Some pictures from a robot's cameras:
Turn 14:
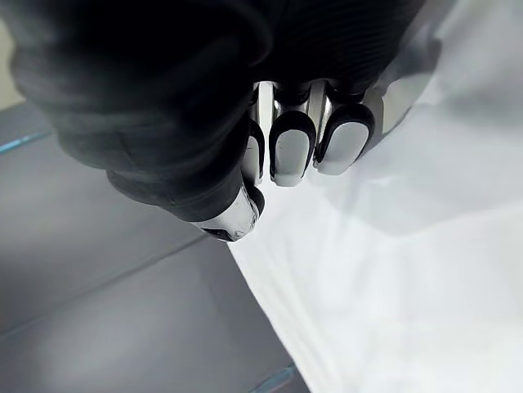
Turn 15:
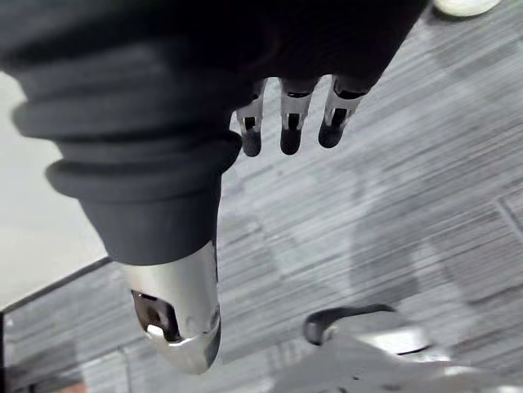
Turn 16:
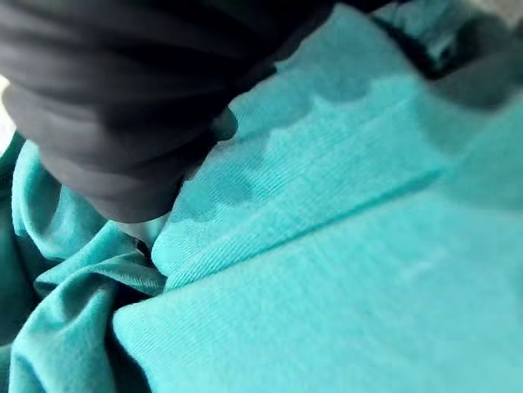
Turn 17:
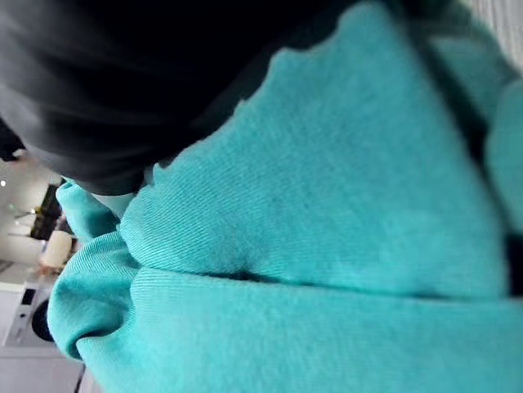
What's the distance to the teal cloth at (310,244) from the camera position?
0.054 m
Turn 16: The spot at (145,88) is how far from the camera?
0.066 m
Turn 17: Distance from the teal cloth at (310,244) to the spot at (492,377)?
0.037 m
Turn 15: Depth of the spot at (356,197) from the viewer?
0.559 m
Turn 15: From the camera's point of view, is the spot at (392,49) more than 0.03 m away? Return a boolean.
true
